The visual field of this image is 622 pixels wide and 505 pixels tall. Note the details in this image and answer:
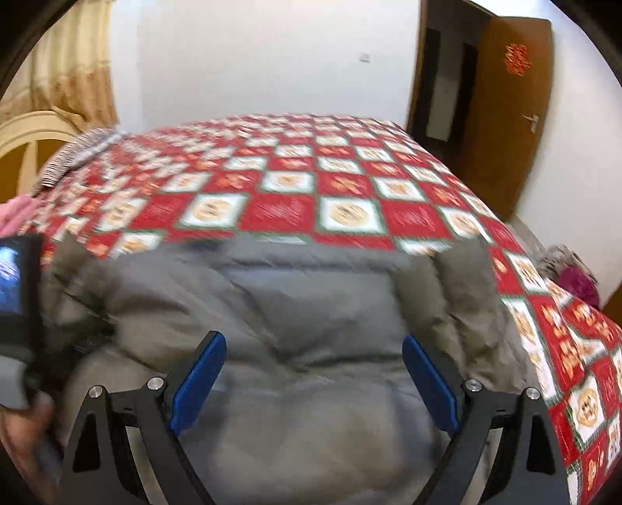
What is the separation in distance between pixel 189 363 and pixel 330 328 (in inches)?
3.79

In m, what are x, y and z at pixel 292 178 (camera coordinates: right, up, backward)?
(-0.037, 0.156, -0.396)

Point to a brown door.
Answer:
(501, 116)

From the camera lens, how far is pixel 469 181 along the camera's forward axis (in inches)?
79.37

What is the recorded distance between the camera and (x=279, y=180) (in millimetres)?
388

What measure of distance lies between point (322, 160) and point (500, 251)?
0.386 metres

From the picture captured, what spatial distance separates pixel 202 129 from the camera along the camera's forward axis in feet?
2.573

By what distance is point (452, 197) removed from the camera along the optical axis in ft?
1.275

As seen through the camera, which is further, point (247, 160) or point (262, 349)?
point (247, 160)

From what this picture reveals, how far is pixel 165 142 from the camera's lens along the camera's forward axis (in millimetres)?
671

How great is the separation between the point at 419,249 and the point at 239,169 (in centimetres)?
35.7

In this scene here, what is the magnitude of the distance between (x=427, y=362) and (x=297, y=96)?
211.1cm

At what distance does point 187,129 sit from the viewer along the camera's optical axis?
0.817 m

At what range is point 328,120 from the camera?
0.853 meters

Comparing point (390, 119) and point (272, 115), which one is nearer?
point (272, 115)

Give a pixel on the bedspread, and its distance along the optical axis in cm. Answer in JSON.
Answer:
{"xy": [350, 194], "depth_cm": 36.0}

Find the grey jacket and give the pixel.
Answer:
(311, 310)

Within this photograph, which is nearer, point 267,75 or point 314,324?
point 314,324

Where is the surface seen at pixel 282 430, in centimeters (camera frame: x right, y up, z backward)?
(-1.7, -8.9, -10.8)

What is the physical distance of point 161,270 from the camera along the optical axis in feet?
0.515
